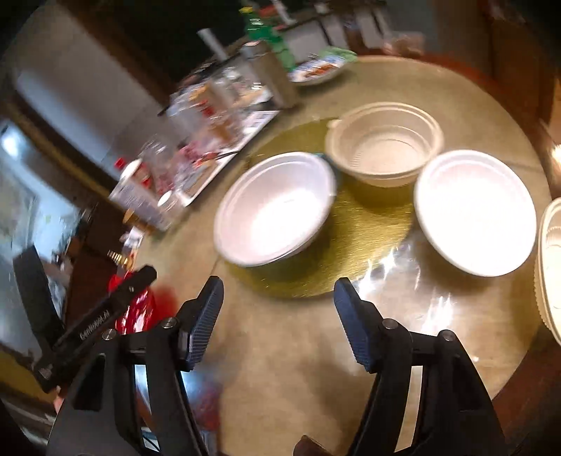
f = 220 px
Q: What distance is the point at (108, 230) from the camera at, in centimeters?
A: About 119cm.
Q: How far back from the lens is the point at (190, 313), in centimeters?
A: It's roughly 9cm from the lens.
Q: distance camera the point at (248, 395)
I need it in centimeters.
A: Estimated at 22cm.
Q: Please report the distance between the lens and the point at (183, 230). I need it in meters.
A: It's roughly 0.46m from the lens.
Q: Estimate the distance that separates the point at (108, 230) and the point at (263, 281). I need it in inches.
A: Just about 59in.
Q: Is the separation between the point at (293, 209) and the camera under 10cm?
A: No
